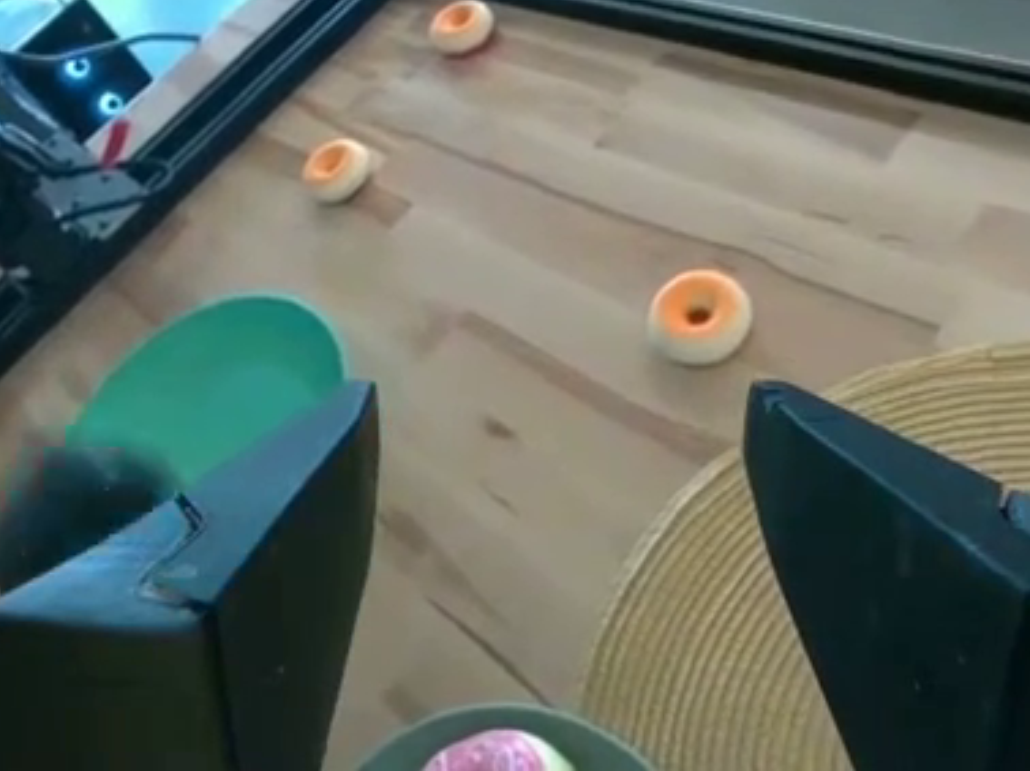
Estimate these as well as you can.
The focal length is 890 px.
How wide must the gripper open to fit around the tiny orange donut at 698,314? Answer: 0.047m.
How far is the tiny orange donut at 698,314 from me, looking through this camera? Answer: 0.433m.
What is the depth value of the small orange donut at 341,162? Answer: 0.607m.
